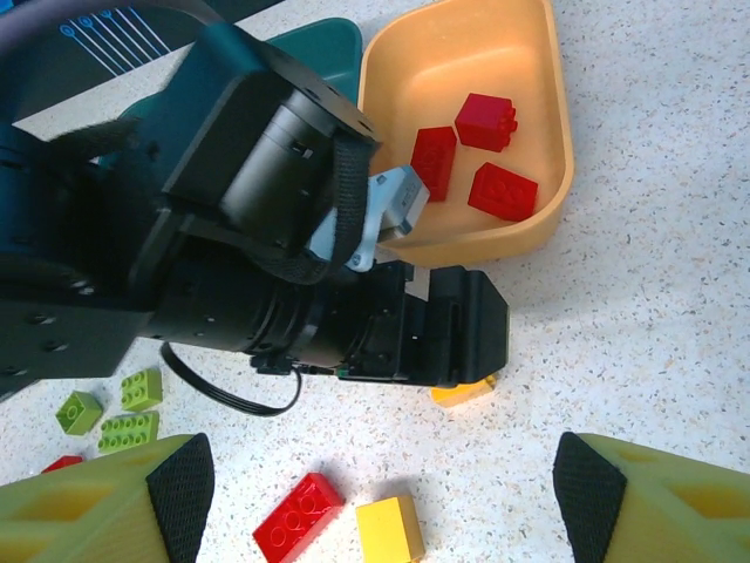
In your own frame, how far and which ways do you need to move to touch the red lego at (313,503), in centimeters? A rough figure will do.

left 5, down 21, forward 16

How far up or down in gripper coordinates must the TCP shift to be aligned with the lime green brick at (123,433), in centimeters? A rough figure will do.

down 25

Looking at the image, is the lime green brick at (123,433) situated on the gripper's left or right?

left

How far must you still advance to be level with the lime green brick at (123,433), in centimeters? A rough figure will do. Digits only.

26

